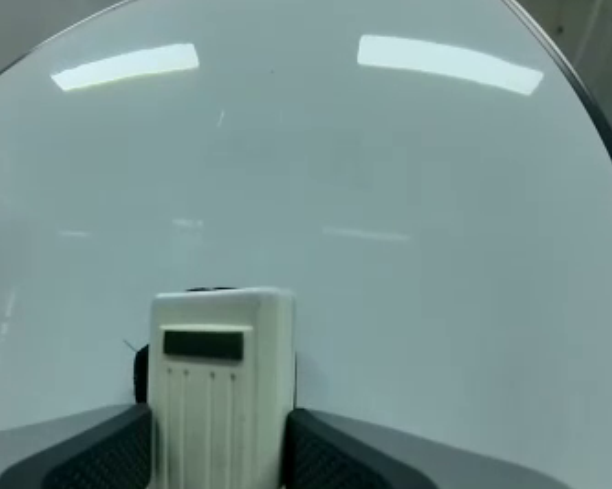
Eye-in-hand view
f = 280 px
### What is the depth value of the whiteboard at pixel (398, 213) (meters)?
The camera is 0.146 m from the whiteboard at pixel (398, 213).

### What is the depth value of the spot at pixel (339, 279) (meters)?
The camera is 0.133 m from the spot at pixel (339, 279).

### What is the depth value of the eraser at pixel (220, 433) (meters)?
The camera is 0.073 m from the eraser at pixel (220, 433).

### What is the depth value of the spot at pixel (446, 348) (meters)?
The camera is 0.121 m from the spot at pixel (446, 348).

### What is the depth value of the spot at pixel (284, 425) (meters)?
The camera is 0.079 m from the spot at pixel (284, 425).

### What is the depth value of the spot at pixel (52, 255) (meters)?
The camera is 0.143 m from the spot at pixel (52, 255).

